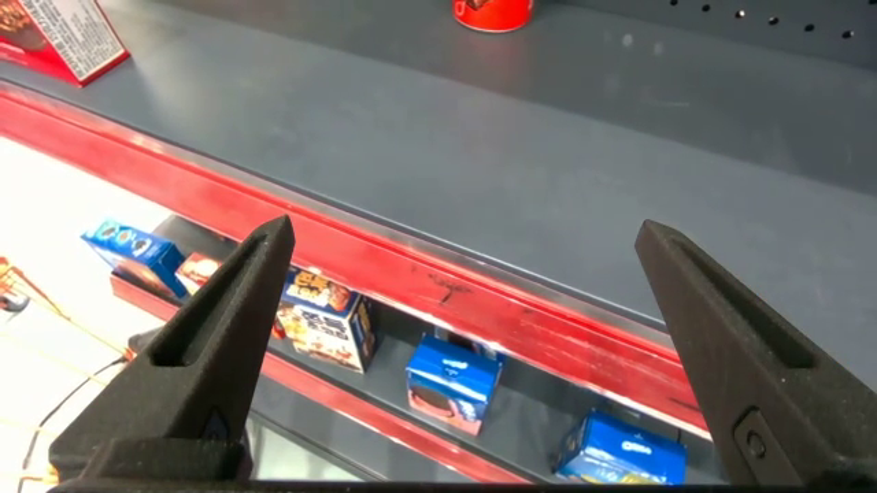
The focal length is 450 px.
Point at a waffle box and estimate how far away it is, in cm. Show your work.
Location: (613, 453)
Endpoints: (564, 444), (685, 454)
Size in pixels = sqrt((685 - 564)^2 + (454 - 444)^2) = 121 px
True size ≈ 11.9 cm
Depth = focal length * true size / size in pixels = 450 * 11.9 / 121 = 44.3 cm
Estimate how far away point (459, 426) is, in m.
0.56
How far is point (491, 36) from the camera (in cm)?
38.5
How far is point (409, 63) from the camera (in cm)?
36.0
